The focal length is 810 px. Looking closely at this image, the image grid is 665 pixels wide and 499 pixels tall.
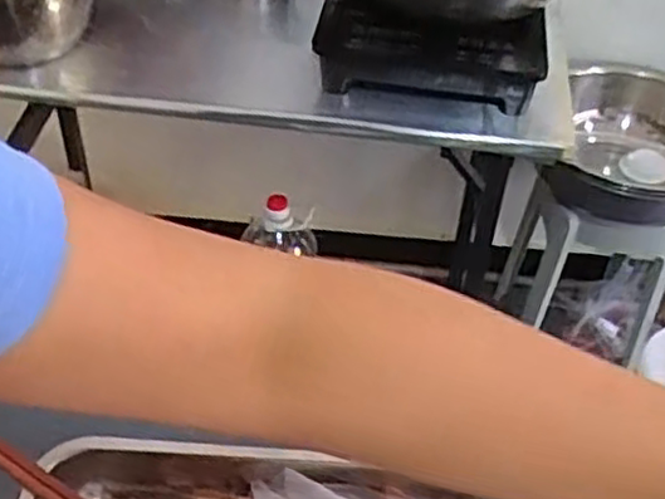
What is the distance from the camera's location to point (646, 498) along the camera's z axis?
0.286 m

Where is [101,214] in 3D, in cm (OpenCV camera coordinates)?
(-7.8, -1.1, 28.3)

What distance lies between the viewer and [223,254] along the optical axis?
305mm

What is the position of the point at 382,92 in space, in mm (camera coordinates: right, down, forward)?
(73, -217, 1187)

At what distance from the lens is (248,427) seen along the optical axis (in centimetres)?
30.7

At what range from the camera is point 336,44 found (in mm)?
1141

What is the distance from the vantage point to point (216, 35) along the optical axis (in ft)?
4.555

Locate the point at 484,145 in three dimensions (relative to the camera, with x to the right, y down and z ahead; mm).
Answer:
(213, -140, 1150)

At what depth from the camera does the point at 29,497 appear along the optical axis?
22.05 inches

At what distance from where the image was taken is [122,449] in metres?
0.581

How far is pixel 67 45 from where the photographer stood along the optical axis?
4.028ft

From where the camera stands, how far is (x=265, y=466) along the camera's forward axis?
58.7 cm
